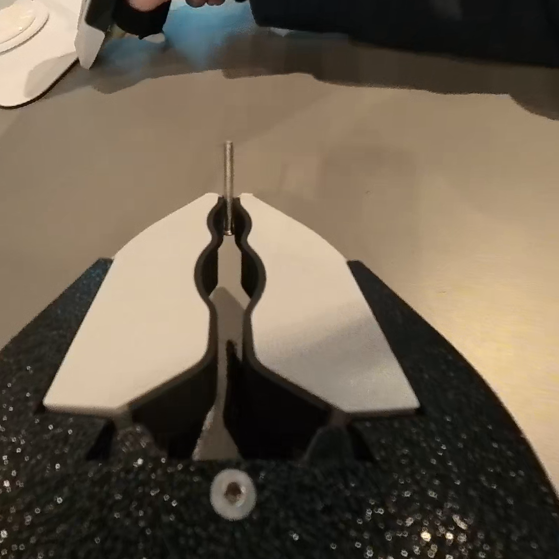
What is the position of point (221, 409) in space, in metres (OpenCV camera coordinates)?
(-0.026, 0.051, 0.167)

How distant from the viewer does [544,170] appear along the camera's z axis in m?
0.197

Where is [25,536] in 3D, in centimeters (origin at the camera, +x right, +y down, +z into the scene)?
(-3.1, 3.0, 4.7)

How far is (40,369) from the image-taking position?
0.067m

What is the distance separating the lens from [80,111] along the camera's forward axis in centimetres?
25.7

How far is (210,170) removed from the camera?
22.0 cm

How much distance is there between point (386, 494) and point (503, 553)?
0.013 metres

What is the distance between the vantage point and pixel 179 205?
212mm

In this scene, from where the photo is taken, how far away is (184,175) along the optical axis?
22.1 cm

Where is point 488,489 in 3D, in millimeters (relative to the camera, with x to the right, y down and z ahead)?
(28, 28, 63)

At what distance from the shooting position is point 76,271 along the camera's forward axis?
201 mm

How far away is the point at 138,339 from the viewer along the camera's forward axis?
0.074m

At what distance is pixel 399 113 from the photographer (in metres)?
0.222

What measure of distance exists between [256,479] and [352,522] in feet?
0.041
